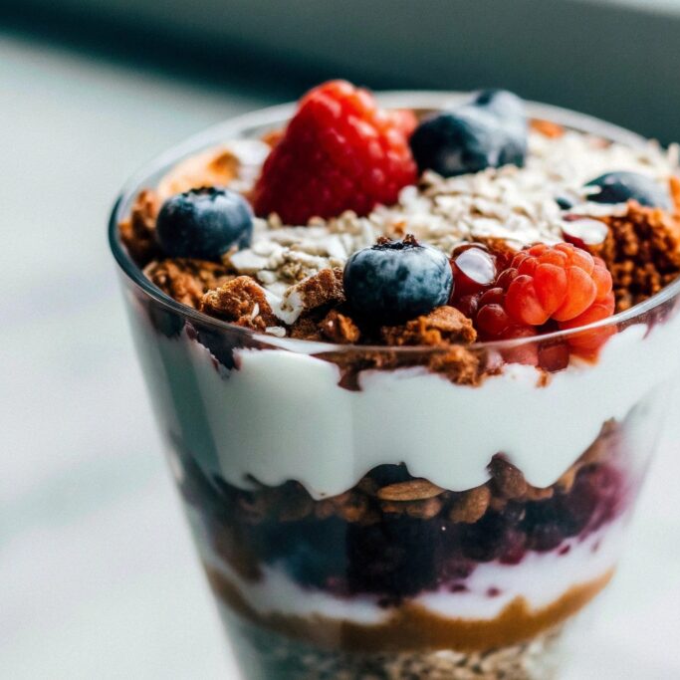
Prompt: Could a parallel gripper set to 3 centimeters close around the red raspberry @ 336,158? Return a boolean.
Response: True

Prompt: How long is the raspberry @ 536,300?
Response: 2.0 centimeters

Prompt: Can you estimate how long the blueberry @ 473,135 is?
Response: 1.7 centimeters

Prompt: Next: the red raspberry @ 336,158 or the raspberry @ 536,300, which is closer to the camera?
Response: The raspberry

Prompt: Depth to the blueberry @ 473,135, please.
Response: 22.8 centimeters

